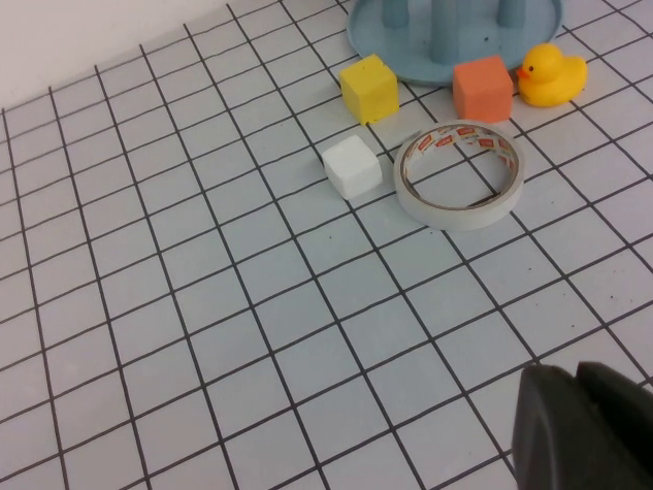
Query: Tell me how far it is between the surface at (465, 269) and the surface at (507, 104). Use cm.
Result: 14.5 centimeters
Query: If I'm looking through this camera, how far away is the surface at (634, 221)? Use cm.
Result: 42.7 centimeters
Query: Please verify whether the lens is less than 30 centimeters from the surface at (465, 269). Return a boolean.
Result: false
